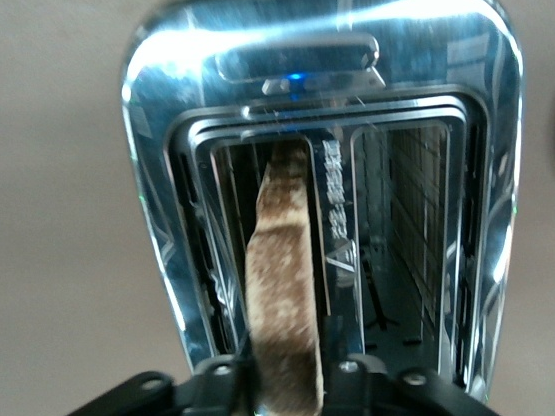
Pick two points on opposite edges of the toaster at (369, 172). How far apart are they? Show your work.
Actual span ~ 15.3 cm
Edge pixels: (129, 146), (516, 189)
Span in pixels = sqrt((516 - 129)**2 + (189 - 146)**2) = 389 px
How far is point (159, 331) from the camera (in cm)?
39.0
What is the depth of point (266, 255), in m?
0.123
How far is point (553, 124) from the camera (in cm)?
33.6
